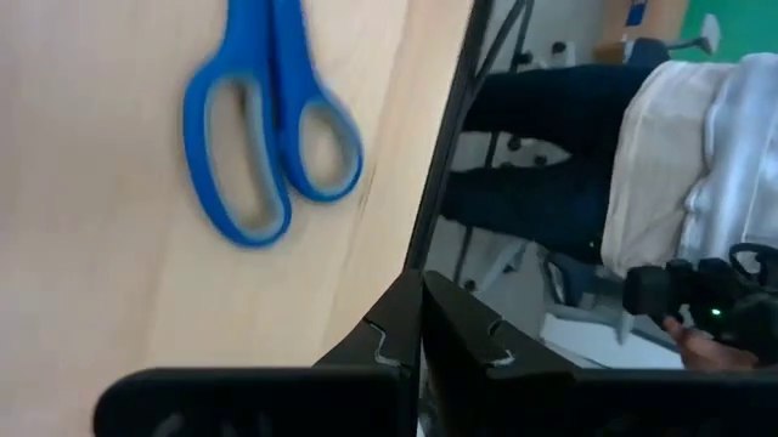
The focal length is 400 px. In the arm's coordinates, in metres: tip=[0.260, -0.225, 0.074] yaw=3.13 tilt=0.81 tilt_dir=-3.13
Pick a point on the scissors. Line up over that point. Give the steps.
Scissors: at (260, 61)
Where the gripper would land: (262, 219)
Error right in the image: about 0.002 m
Error up in the image: about 0.063 m
Image right, in the arm's axes = (cos(yaw), sin(yaw)) = (cos(3.13), sin(3.13)) = (-1.000, 0.012)
Image up, in the arm's axes = (-sin(yaw), cos(yaw)) = (-0.012, -1.000)
Move = error right * image right + error up * image up = 0.002 * (-1.000, 0.012) + 0.063 * (-0.012, -1.000) = (-0.003, -0.063) m
Goal = tip + move = (0.260, -0.225) + (-0.003, -0.063) = (0.257, -0.288) m
Distance to move = sqrt((-0.003)^2 + (-0.063)^2) = 0.063 m
Already lined up (within 0.02 m)? 0.063 >= 0.02, so no
